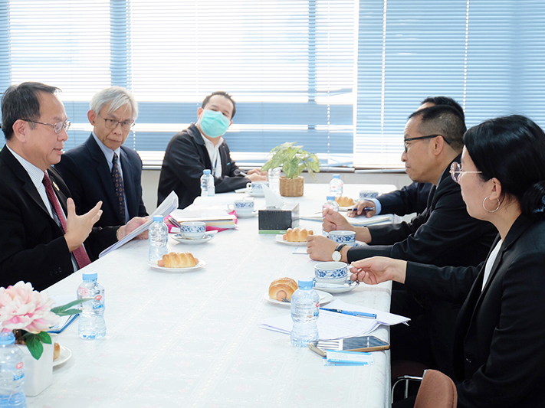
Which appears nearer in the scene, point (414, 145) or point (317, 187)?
point (414, 145)

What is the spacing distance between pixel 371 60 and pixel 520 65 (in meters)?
1.12

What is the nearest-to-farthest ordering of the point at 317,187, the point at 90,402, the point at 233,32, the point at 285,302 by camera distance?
the point at 90,402 < the point at 285,302 < the point at 317,187 < the point at 233,32

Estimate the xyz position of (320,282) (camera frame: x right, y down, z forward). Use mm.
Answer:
(142, 233, 1743)

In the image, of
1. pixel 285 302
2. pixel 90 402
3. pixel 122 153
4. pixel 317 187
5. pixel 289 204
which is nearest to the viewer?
pixel 90 402

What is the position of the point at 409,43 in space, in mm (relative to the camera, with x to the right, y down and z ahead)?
(1068, -1253, 4564)

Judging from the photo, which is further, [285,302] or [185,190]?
[185,190]

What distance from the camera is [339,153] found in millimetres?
4727

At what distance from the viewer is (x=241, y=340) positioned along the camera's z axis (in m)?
1.36

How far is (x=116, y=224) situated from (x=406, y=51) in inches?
108

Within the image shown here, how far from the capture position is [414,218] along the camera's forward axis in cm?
271

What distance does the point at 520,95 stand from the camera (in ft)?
14.8

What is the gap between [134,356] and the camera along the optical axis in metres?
1.25

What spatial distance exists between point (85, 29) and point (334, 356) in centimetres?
445

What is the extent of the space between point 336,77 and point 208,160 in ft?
4.30

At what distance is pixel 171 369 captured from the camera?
1187mm

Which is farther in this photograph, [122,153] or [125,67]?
[125,67]

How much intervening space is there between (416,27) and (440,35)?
7.5 inches

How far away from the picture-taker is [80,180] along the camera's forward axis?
9.59 ft

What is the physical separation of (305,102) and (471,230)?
112 inches

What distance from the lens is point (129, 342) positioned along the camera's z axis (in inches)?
52.2

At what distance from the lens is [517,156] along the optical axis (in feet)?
4.69

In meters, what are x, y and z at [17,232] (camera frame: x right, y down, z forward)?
(-0.92, 0.10, 2.10)
